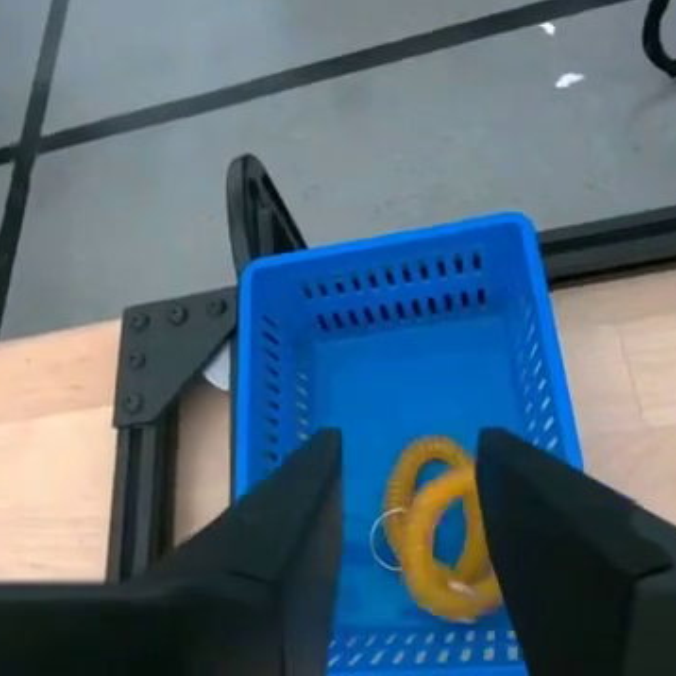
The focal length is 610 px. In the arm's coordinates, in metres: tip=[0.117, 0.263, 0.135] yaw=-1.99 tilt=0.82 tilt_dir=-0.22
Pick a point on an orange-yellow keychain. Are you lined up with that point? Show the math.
Orange-yellow keychain: at (435, 535)
Spot straight below the gripper: (452, 548)
Offset right in the image ≈ -0.006 m
Offset up in the image ≈ 0.005 m
Image right, in the arm's axes = (cos(yaw), sin(yaw)) = (cos(-1.99), sin(-1.99)) = (-0.407, -0.913)
Image up, in the arm's axes = (-sin(yaw), cos(yaw)) = (0.913, -0.407)
Move = offset right * image right + offset up * image up = -0.006 * (-0.407, -0.913) + 0.005 * (0.913, -0.407) = (0.007, 0.003) m
Goal = tip + move = (0.117, 0.263) + (0.007, 0.003) = (0.124, 0.266) m
Distance to move = sqrt(0.007^2 + 0.003^2) = 0.008 m
Lined up (within 0.02 m)? 0.008 < 0.02, so yes
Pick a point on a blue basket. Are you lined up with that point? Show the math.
Blue basket: at (287, 355)
Spot straight below the gripper: (452, 548)
Offset right in the image ≈ -0.060 m
Offset up in the image ≈ 0.076 m
Image right, in the arm's axes = (cos(yaw), sin(yaw)) = (cos(-1.99), sin(-1.99)) = (-0.407, -0.913)
Image up, in the arm's axes = (-sin(yaw), cos(yaw)) = (0.913, -0.407)
Move = offset right * image right + offset up * image up = -0.060 * (-0.407, -0.913) + 0.076 * (0.913, -0.407) = (0.094, 0.024) m
Goal = tip + move = (0.117, 0.263) + (0.094, 0.024) = (0.211, 0.287) m
Distance to move = sqrt(0.094^2 + 0.024^2) = 0.097 m
Lined up (within 0.02 m)? 0.097 >= 0.02, so no
